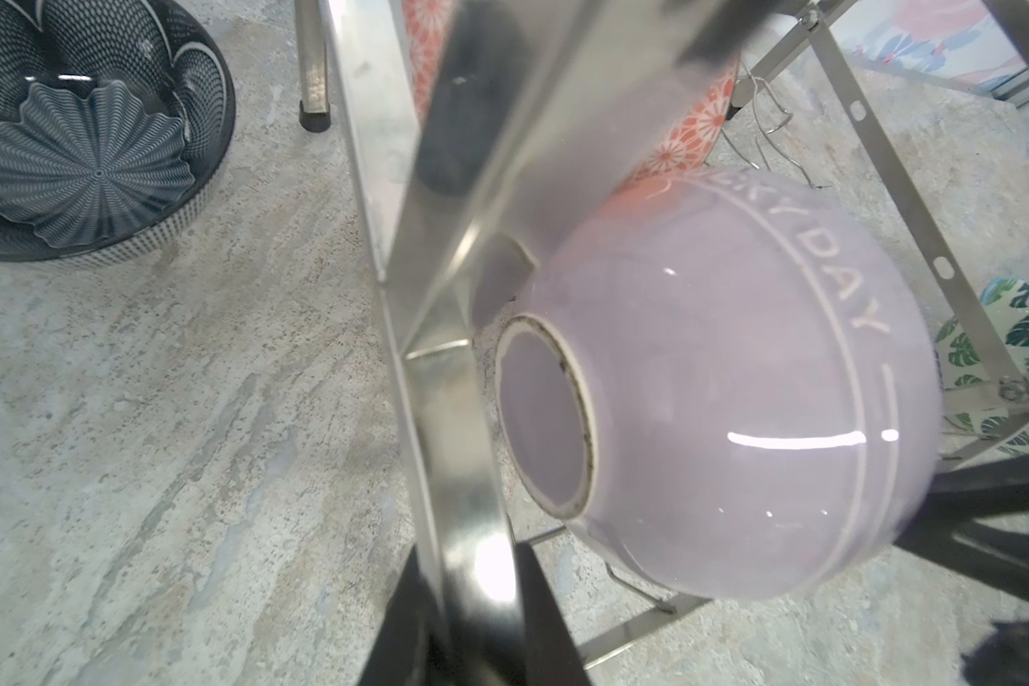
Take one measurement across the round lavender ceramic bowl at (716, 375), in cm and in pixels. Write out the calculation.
Real size ≈ 10.0 cm
Opposite edges: (586, 543), (871, 237)
Apparent size = √((871 − 586)² + (543 − 237)²) = 418 px
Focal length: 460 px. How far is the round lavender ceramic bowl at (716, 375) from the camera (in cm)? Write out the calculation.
Distance from the camera = focal length × real size ÷ apparent size = 460 × 10.0 ÷ 418 = 11.0 cm
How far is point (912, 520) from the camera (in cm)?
10.8
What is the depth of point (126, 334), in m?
0.19
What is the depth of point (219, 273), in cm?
20.9
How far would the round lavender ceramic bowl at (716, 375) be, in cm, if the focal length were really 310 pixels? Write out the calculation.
Distance from the camera = focal length × real size ÷ apparent size = 310 × 10.0 ÷ 418 = 7.4 cm
